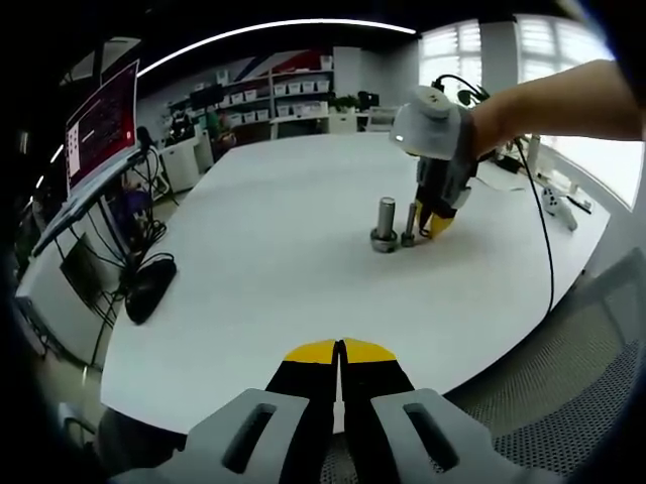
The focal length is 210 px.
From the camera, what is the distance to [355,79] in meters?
3.99

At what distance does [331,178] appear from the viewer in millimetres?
488

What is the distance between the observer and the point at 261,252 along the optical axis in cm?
28.6

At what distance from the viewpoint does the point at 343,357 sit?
0.09 metres

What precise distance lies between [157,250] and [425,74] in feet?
15.81

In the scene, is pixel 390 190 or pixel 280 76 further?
pixel 280 76

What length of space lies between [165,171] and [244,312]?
3807 mm

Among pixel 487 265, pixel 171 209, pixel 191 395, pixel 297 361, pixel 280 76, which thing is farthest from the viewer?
pixel 280 76

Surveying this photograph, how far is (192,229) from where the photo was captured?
1.145 ft

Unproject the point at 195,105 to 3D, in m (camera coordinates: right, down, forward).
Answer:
(-2.370, -2.419, 2.495)

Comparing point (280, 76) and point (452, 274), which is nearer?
point (452, 274)

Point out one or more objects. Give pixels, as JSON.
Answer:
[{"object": "laptop", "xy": [101, 126]}, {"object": "cable", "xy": [548, 243]}]

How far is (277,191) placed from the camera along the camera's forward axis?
0.45m

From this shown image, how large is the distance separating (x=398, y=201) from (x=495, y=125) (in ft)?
0.79

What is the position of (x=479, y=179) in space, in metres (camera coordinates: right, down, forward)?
(0.437, -0.198, 0.507)

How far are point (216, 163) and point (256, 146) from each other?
255 mm

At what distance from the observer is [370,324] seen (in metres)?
0.19

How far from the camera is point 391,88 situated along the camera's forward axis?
4170 millimetres
